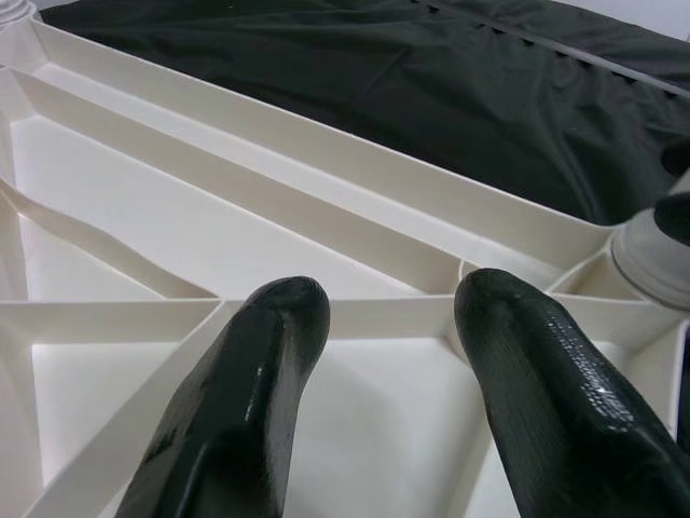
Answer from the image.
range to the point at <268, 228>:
23.6 cm.
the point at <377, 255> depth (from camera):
21.8 cm.
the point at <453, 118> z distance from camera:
29.0 cm.
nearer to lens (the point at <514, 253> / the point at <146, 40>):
The point at <514, 253>.
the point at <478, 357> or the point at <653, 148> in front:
The point at <478, 357>.
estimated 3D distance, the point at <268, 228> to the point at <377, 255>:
6.2 cm.
